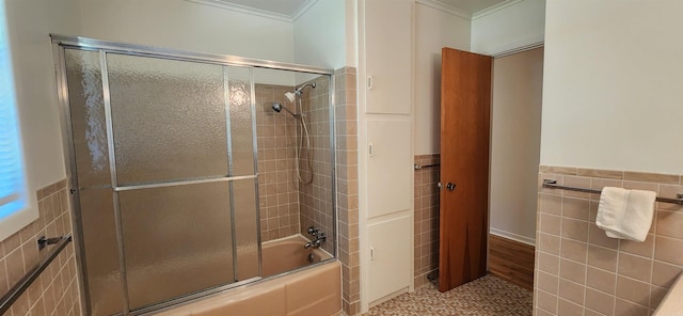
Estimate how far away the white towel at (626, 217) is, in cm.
119.0
